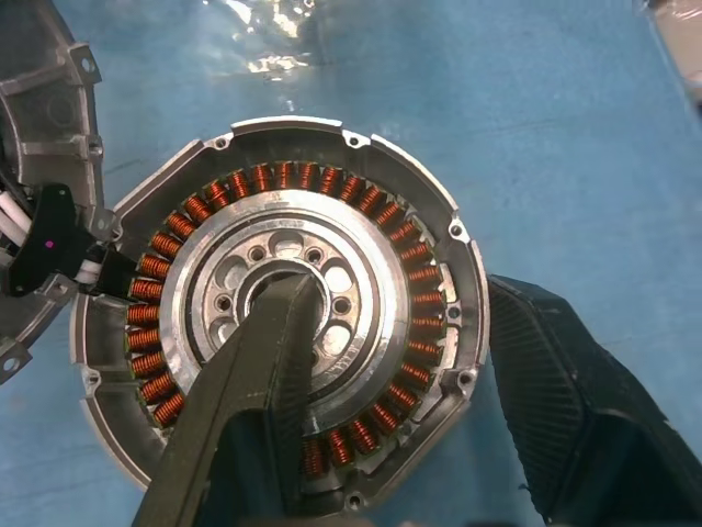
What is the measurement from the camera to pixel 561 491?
0.067 metres

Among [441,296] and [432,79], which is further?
[432,79]

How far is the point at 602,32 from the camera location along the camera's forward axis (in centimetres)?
15.7

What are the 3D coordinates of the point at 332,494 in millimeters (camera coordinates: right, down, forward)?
(-4, 50, 93)

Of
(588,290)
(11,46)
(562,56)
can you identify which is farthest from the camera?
(562,56)

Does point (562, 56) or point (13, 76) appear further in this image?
point (562, 56)

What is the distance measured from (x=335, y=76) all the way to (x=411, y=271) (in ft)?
0.269

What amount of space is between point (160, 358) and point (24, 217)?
41 mm

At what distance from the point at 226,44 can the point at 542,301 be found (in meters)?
0.136

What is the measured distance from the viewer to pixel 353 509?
3.57 inches

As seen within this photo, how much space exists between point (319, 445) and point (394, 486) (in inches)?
0.73

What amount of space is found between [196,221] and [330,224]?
3.5 centimetres

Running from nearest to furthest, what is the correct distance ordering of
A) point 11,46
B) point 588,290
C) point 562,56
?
point 11,46, point 588,290, point 562,56

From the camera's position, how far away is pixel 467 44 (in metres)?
0.153

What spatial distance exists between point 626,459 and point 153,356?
0.096 m

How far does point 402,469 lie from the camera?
0.094 meters

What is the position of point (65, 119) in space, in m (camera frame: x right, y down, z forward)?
(-0.059, -0.030, 0.088)

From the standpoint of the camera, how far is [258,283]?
0.345 feet

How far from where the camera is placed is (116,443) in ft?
0.305

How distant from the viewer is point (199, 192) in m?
0.112

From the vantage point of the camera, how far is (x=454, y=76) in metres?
0.149

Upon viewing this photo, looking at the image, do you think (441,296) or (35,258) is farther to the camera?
(441,296)

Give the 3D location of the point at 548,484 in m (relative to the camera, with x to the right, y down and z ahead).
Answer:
(0.032, 0.036, 0.070)
